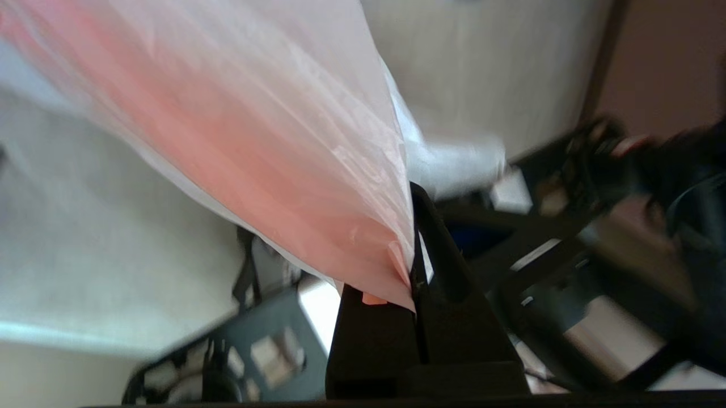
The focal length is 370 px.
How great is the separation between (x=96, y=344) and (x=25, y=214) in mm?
375

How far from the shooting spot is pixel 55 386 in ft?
2.546

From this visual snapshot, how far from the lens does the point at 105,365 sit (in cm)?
88.2

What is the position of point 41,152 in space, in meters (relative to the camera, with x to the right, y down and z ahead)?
(-0.542, -0.099, 0.621)

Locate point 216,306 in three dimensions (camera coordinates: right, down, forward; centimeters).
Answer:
(-38.3, 25.5, 96.9)

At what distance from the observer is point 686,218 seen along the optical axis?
44.6 cm

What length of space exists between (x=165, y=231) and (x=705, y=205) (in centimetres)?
90.7

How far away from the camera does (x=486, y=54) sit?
93.9 cm

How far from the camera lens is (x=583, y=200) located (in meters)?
0.567

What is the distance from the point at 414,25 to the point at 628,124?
813mm

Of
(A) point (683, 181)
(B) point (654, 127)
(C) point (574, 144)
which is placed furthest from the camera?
(B) point (654, 127)

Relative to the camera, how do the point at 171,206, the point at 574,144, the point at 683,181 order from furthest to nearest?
the point at 171,206 > the point at 574,144 > the point at 683,181

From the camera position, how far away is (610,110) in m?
1.180

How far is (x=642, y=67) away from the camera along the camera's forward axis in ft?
3.451

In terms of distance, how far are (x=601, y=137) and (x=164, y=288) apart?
940 millimetres

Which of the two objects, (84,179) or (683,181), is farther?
(84,179)

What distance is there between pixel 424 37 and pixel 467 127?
31.6 centimetres

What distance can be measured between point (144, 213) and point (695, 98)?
4.524 ft

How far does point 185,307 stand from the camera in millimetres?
929

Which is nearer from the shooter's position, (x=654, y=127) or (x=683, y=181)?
(x=683, y=181)

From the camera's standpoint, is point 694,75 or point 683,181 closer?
point 683,181

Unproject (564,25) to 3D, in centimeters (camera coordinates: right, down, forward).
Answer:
(56.3, -51.3, 100.8)

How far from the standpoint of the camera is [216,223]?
2.773 feet
